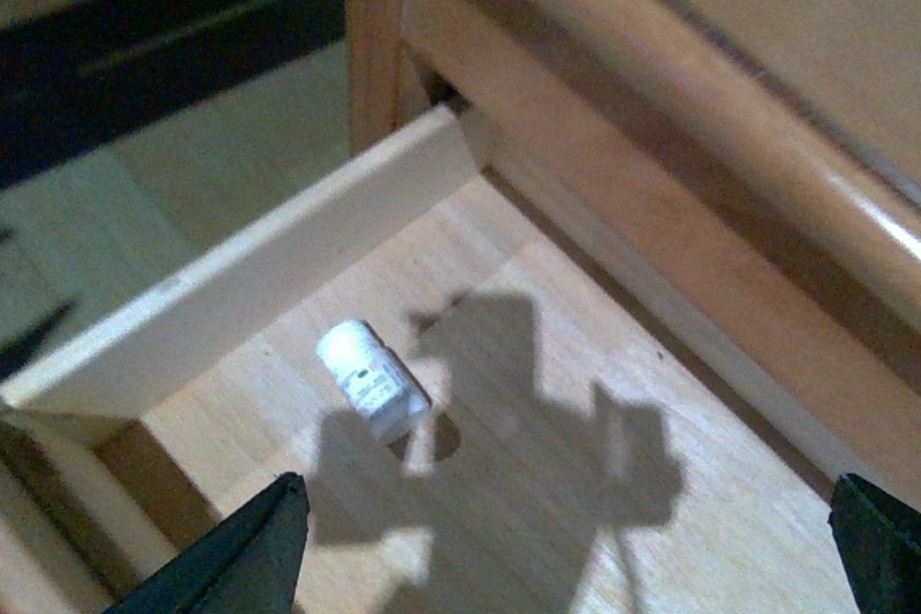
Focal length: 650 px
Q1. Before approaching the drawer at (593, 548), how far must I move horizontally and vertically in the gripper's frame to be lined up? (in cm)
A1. 2.9 to the right, then 15.4 down

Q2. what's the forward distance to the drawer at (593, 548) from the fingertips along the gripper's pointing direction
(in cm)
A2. 13.4

